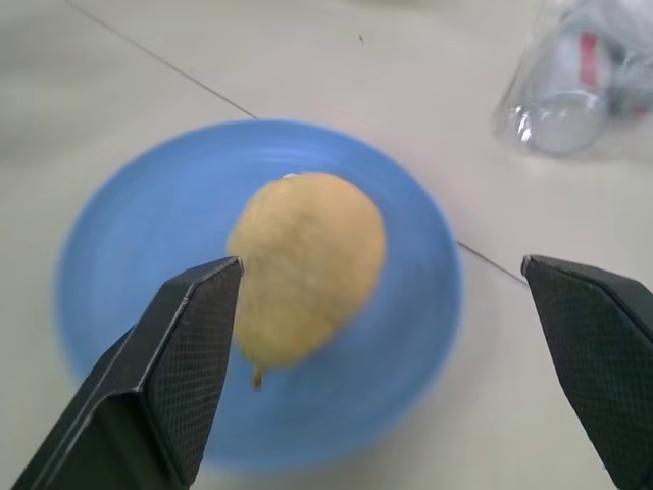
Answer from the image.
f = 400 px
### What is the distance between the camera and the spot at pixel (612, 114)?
About 31.3 cm

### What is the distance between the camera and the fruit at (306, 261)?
About 16.7 cm

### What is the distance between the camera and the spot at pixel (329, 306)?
About 16.6 cm

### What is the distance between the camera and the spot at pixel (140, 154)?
About 23.2 cm

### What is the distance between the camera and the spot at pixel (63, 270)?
About 18.7 cm

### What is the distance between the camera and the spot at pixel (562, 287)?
About 8.5 cm

